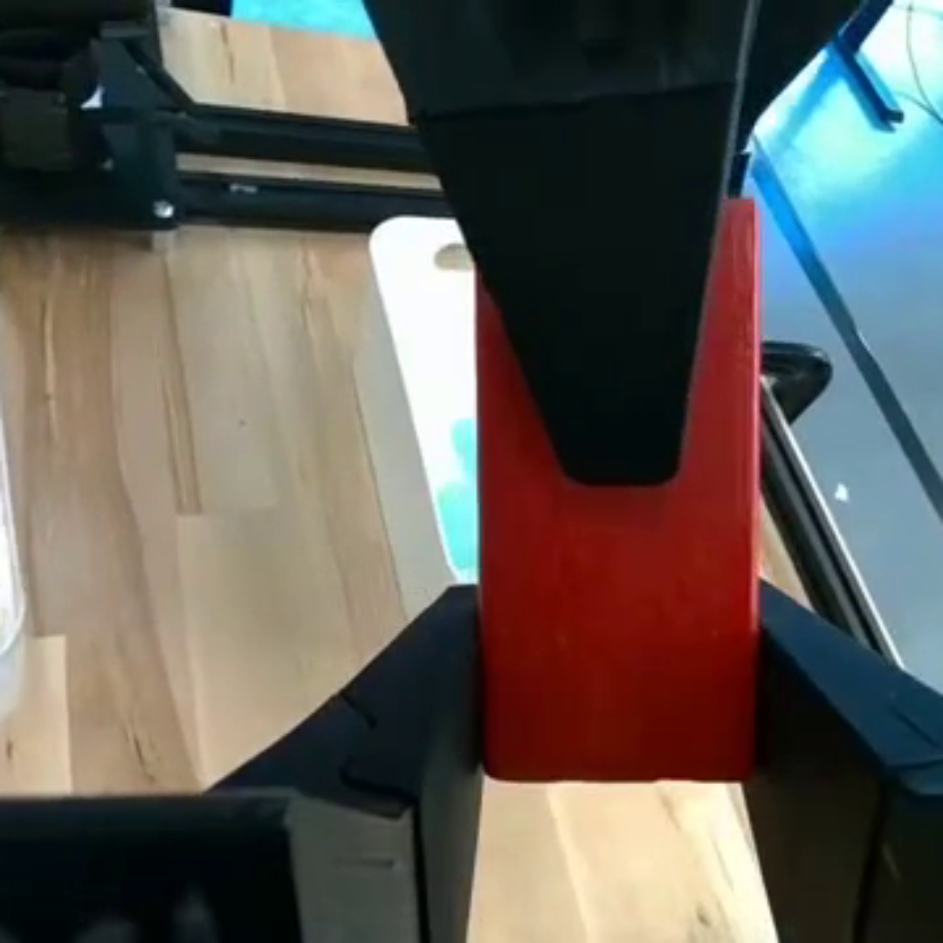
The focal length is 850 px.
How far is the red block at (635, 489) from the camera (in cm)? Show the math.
Physical size ≈ 2.9 cm
Edges: (480, 489), (758, 489)
Size in the image = 758 − 480 = 278 px
Depth = focal length × physical size ÷ size in the image = 850 × 2.9 ÷ 278 = 8.9 cm
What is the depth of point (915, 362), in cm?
229.3
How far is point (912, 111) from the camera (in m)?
3.17
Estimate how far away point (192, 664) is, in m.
0.34
